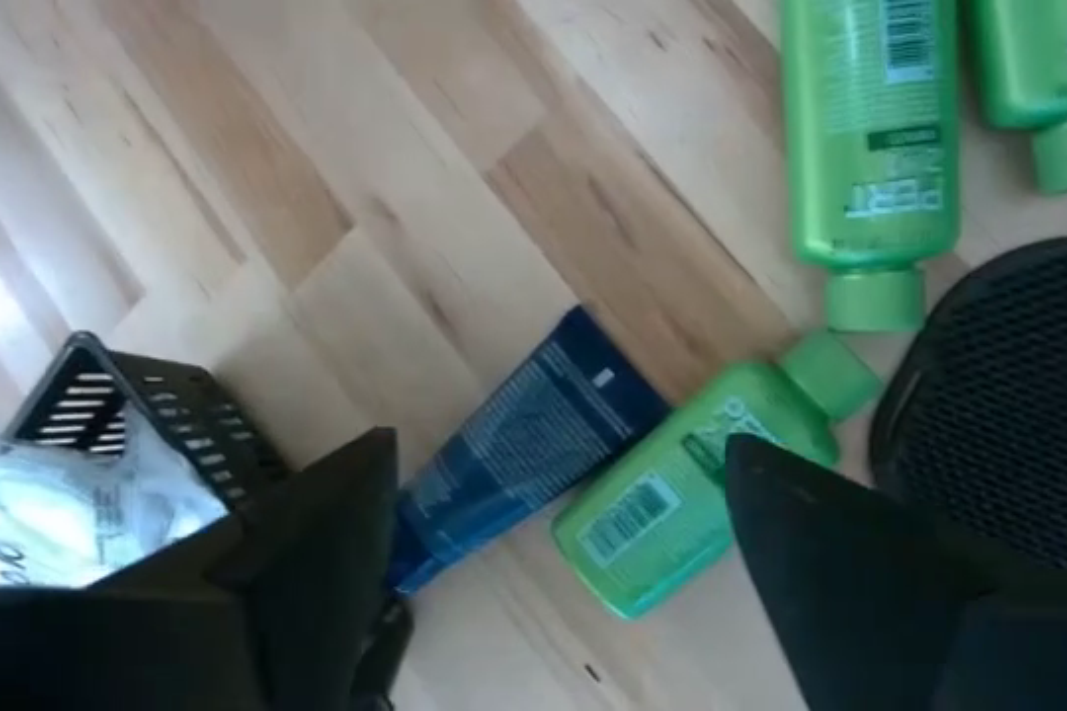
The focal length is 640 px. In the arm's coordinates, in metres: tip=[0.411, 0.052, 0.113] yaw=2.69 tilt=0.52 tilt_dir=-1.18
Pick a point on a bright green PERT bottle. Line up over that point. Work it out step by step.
Bright green PERT bottle: pixel (1054, 42)
Spot straight below the gripper: (655, 424)
Gap right in the image ≈ 0.090 m
Gap up in the image ≈ 0.089 m
Image right, in the arm's axes = (cos(yaw), sin(yaw)) = (cos(2.69), sin(2.69)) = (-0.900, 0.436)
Image up, in the arm's axes = (-sin(yaw), cos(yaw)) = (-0.436, -0.900)
Move = gap right * image right + gap up * image up = 0.090 * (-0.900, 0.436) + 0.089 * (-0.436, -0.900) = (-0.120, -0.041) m
Target = tip + move = (0.411, 0.052) + (-0.120, -0.041) = (0.291, 0.011) m
Distance to move = sqrt((-0.120)^2 + (-0.041)^2) = 0.127 m
Lined up to begin with (within 0.02 m)? 0.127 >= 0.02, so no
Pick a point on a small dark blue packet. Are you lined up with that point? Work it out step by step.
Small dark blue packet: pixel (575, 405)
Spot straight below the gripper: (655, 424)
Gap right in the image ≈ -0.026 m
Gap up in the image ≈ 0.003 m
Image right, in the arm's axes = (cos(yaw), sin(yaw)) = (cos(2.69), sin(2.69)) = (-0.900, 0.436)
Image up, in the arm's axes = (-sin(yaw), cos(yaw)) = (-0.436, -0.900)
Move = gap right * image right + gap up * image up = -0.026 * (-0.900, 0.436) + 0.003 * (-0.436, -0.900) = (0.022, -0.014) m
Target = tip + move = (0.411, 0.052) + (0.022, -0.014) = (0.433, 0.038) m
Distance to move = sqrt(0.022^2 + (-0.014)^2) = 0.026 m
Lined up (within 0.02 m)? 0.026 >= 0.02, so no
